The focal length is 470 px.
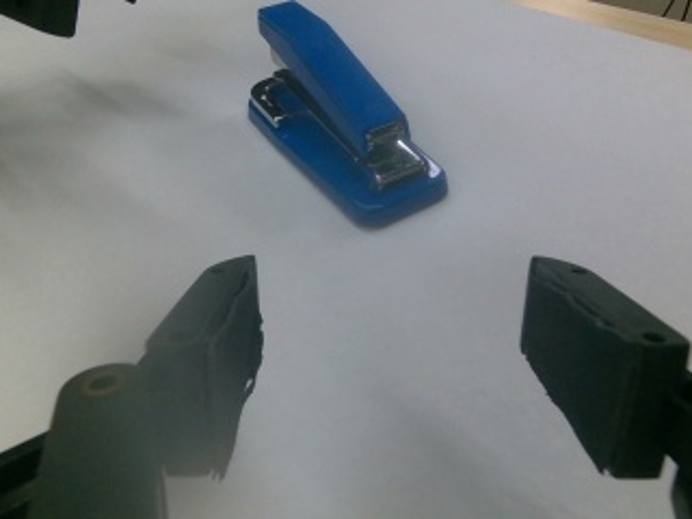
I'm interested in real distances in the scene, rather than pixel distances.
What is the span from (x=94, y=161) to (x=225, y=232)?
0.11 metres

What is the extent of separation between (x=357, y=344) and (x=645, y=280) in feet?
0.38

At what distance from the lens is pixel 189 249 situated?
0.682 ft

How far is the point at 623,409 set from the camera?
0.07 metres

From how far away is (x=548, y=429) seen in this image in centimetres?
14.3

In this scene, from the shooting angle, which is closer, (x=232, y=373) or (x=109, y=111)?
(x=232, y=373)

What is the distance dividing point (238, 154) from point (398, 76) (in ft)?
0.40

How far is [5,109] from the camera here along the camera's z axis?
31.0 cm

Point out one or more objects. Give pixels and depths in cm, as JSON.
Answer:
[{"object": "stapler", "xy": [347, 115], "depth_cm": 20.9}]

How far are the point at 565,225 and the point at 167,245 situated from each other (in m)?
0.18

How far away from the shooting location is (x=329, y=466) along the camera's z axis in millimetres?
140

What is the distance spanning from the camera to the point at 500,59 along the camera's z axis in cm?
31.3

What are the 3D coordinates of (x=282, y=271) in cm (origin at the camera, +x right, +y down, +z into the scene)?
(-2.6, 0.5, 19.6)

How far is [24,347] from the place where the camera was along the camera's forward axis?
0.18 meters

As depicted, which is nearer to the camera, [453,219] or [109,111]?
[453,219]

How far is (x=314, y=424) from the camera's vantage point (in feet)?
0.49

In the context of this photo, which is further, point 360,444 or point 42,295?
point 42,295

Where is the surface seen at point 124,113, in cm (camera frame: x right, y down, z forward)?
(-14.0, -9.2, 29.6)
